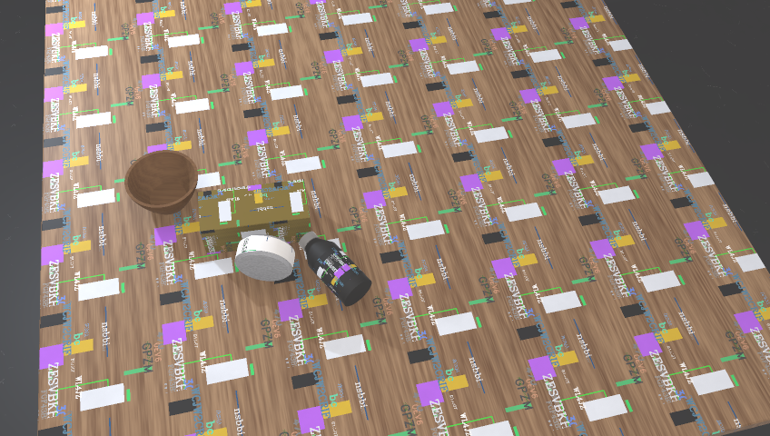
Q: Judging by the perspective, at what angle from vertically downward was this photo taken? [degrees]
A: 33°
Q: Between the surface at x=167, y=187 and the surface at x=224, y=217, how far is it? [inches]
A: 6 inches
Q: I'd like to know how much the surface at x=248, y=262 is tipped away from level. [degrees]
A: 90°
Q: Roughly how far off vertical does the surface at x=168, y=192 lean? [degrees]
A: 90°
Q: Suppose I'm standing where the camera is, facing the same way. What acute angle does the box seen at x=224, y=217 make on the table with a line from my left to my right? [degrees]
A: 11°
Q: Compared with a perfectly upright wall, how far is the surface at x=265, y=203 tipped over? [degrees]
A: 90°
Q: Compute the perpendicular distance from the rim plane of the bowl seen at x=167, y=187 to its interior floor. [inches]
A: 2 inches
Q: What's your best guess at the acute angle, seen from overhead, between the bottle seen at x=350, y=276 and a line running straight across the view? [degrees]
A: 48°
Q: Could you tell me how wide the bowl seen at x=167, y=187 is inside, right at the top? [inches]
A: 4 inches
